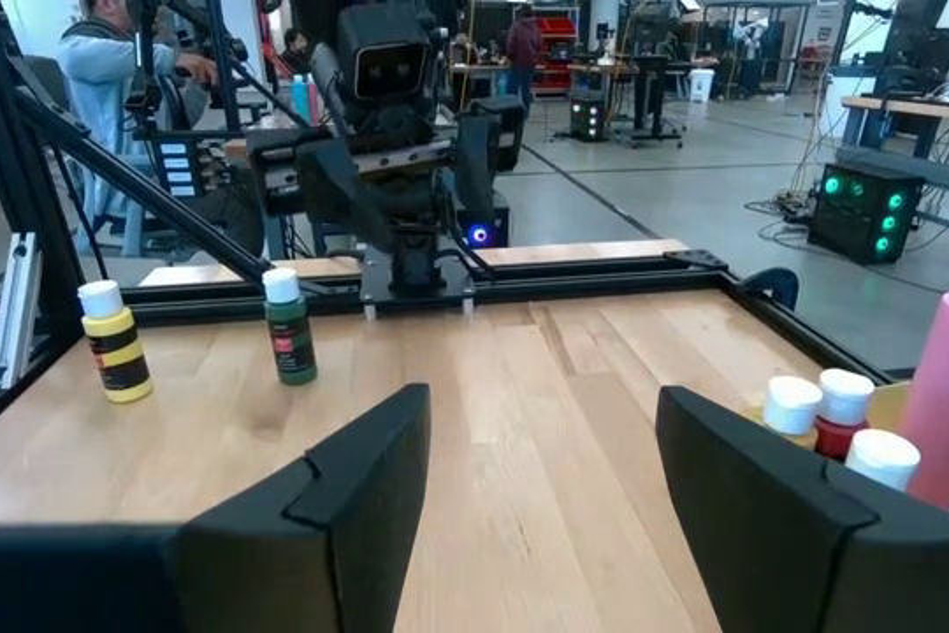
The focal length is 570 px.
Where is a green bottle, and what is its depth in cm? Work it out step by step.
Location: (285, 308)
Endpoints: (278, 267), (298, 383)
Span in pixels = sqrt((298 - 278)**2 + (383 - 267)**2) = 118 px
Physical span ~ 10.3 cm
Depth = focal length * physical span / span in pixels = 570 * 10.3 / 118 = 49.8 cm
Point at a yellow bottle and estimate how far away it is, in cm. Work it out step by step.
Location: (106, 322)
Endpoints: (94, 281), (134, 399)
Span in pixels = sqrt((134 - 94)**2 + (399 - 281)**2) = 125 px
Physical span ~ 10.2 cm
Depth = focal length * physical span / span in pixels = 570 * 10.2 / 125 = 46.5 cm
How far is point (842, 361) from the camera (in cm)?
50.6
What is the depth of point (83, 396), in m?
0.486
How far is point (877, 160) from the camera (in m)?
3.263
